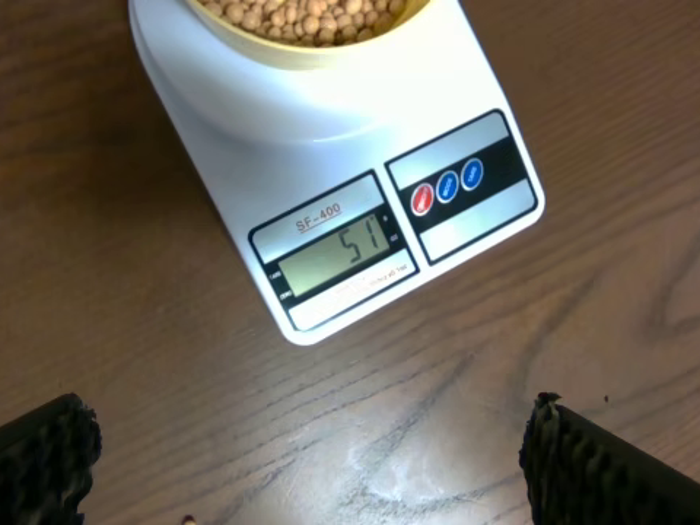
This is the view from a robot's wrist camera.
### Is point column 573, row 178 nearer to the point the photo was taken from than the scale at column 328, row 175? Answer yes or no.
no

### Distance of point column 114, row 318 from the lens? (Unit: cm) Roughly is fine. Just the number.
22

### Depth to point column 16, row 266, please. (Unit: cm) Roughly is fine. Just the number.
21

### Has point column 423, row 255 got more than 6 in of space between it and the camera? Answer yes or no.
yes

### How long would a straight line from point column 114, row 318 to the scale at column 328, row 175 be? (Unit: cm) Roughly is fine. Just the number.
12

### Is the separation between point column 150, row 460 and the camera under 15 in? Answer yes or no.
yes

